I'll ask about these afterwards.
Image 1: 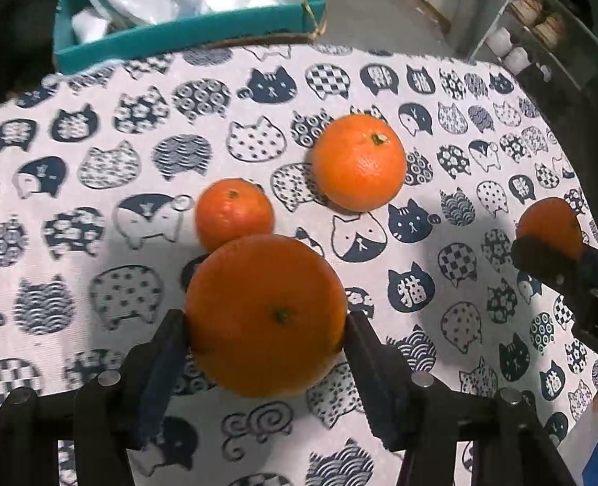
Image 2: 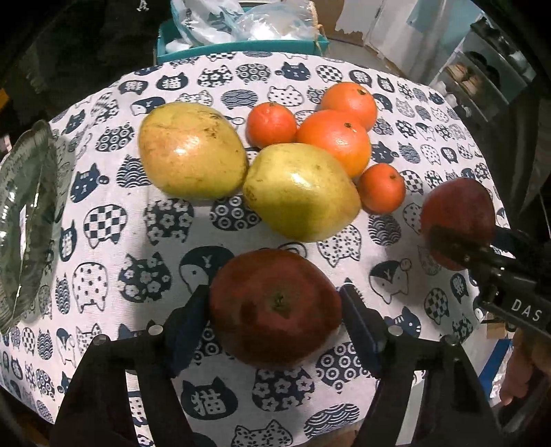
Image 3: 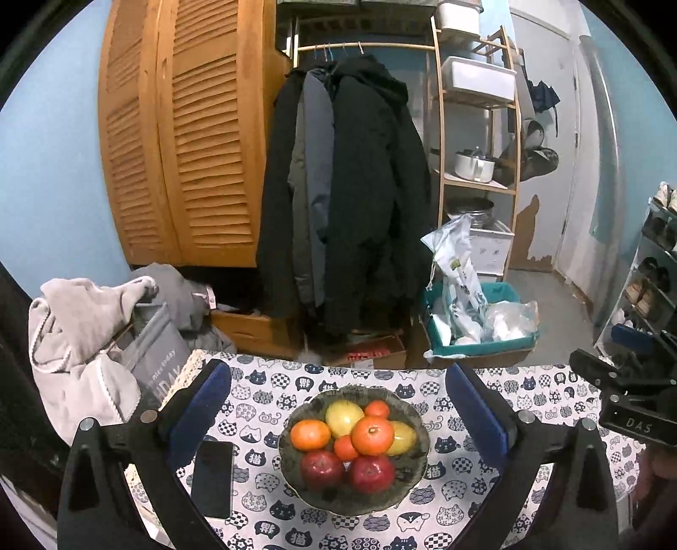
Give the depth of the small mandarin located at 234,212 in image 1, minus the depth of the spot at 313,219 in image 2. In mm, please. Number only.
38

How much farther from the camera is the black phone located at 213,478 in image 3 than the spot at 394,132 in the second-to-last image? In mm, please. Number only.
87

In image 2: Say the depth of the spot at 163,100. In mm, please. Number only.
172

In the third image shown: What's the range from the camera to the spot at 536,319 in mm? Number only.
566

